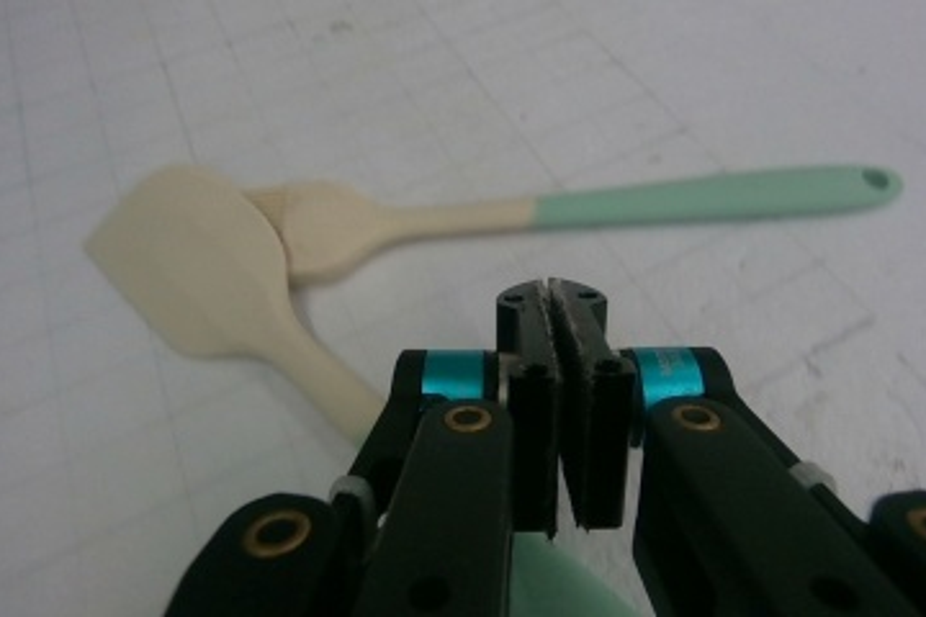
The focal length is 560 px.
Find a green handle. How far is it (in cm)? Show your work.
Location: (793, 191)
Opposite edges: (535, 208), (902, 184)
Span in pixels = √((902 - 535)² + (208 - 184)²) = 368 px
Physical span ≈ 10.5 cm
Depth = focal length · physical span / span in pixels = 560 · 10.5 / 368 = 16.0 cm
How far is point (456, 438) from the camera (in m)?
0.064
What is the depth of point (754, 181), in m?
0.158
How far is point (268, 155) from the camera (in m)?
0.174
